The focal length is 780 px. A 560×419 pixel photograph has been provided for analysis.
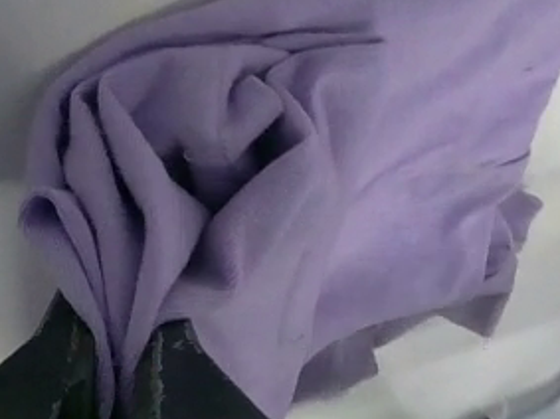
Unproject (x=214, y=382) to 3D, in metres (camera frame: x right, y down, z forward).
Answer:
(-0.008, 0.021, 0.093)

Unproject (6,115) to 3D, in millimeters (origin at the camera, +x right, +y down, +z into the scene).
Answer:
(-52, -18, 142)

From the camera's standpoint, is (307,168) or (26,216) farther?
(307,168)

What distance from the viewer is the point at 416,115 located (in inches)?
7.85

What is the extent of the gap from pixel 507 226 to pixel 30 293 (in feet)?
0.558

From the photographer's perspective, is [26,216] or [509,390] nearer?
[26,216]

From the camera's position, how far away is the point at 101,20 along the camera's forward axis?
14.0cm

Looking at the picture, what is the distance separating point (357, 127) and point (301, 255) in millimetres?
31

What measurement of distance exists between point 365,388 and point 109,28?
0.326 meters

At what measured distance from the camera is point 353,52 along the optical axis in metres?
0.165

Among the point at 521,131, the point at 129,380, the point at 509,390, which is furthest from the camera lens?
the point at 509,390

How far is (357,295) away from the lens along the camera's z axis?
242 mm

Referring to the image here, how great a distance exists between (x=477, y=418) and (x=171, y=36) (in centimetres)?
62.7

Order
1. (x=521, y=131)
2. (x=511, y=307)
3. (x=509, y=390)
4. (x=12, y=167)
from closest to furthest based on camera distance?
(x=12, y=167) < (x=521, y=131) < (x=511, y=307) < (x=509, y=390)

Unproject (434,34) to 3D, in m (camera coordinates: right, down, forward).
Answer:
(0.034, -0.039, 0.178)

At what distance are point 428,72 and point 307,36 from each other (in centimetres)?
3.9

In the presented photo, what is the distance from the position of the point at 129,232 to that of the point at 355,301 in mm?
119

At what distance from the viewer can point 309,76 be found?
162 millimetres

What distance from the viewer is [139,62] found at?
5.64 inches

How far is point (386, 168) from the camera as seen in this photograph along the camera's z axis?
0.210m

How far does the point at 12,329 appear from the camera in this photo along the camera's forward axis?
0.192 metres

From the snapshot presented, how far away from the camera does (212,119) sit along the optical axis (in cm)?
14.8

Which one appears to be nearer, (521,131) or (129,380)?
(129,380)
